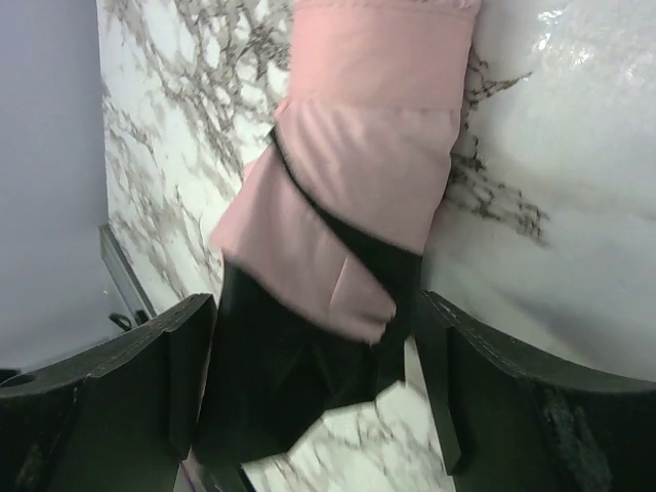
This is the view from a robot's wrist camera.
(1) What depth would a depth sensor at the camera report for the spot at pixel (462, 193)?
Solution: approximately 0.161 m
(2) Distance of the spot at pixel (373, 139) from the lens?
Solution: approximately 0.133 m
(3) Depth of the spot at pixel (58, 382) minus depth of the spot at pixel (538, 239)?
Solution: approximately -0.074 m
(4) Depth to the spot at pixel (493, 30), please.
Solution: approximately 0.138 m
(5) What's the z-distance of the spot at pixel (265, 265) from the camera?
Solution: approximately 0.133 m
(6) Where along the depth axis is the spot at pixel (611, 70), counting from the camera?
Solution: approximately 0.116 m
